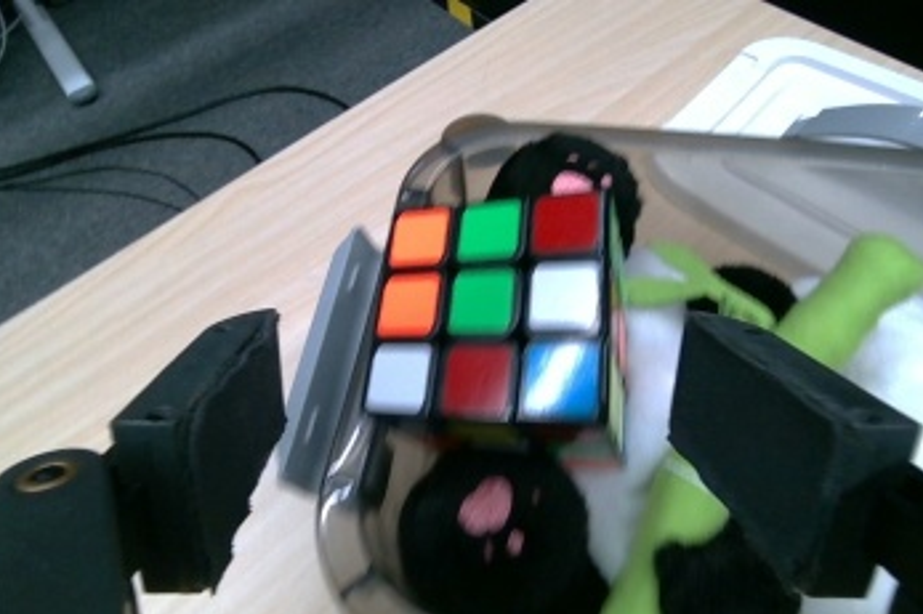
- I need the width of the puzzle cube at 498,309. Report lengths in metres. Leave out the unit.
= 0.057
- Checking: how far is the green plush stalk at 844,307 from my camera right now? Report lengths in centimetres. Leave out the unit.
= 14.2
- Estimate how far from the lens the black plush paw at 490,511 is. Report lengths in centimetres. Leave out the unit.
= 12.9
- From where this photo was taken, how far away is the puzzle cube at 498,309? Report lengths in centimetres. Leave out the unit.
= 13.8
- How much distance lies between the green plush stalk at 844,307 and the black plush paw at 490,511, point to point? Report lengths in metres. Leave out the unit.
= 0.102
